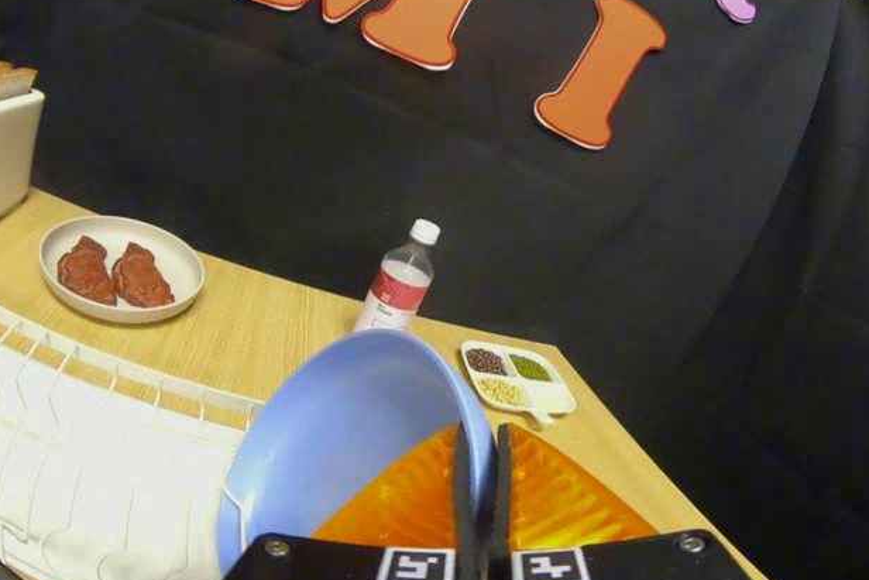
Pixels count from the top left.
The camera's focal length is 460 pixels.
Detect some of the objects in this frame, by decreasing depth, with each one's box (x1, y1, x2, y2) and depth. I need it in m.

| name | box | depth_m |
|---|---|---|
| white divided plate | [460, 340, 577, 416] | 0.557 |
| white divided plate | [38, 216, 205, 325] | 0.484 |
| clear plastic bottle | [353, 219, 439, 330] | 0.472 |
| brown meat piece | [113, 243, 175, 308] | 0.399 |

